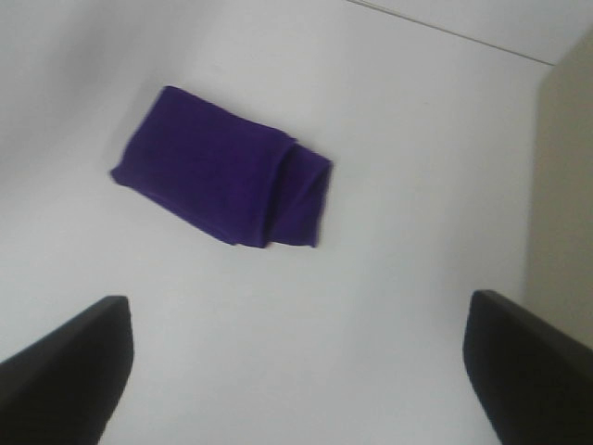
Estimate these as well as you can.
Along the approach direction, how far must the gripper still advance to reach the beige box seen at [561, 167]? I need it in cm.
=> 28.7 centimeters.
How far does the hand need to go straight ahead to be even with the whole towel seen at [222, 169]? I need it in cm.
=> 33.9 centimeters.
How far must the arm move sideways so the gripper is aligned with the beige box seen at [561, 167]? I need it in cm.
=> Right by 23.7 centimeters.
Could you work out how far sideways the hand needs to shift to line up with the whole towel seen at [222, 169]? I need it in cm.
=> Left by 6.6 centimeters.
